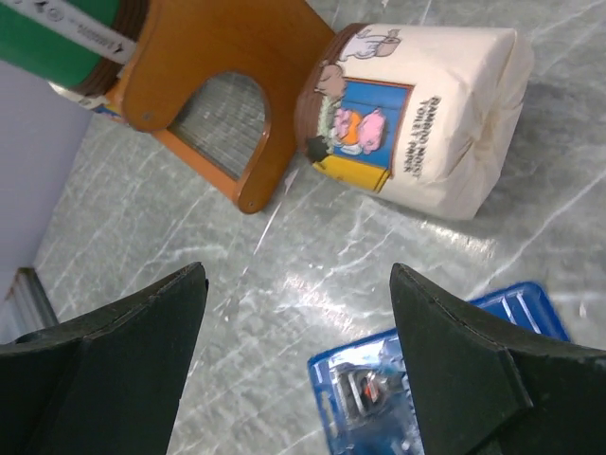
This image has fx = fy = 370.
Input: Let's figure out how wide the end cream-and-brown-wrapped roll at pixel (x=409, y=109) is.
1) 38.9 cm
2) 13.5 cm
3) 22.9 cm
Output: 2) 13.5 cm
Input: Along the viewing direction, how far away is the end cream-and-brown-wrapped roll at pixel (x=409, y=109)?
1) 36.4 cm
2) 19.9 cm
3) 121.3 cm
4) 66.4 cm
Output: 2) 19.9 cm
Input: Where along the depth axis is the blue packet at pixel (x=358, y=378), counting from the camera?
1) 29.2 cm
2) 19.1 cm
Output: 1) 29.2 cm
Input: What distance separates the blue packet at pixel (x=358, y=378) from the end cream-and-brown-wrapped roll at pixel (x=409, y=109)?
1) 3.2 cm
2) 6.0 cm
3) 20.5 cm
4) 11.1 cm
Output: 3) 20.5 cm
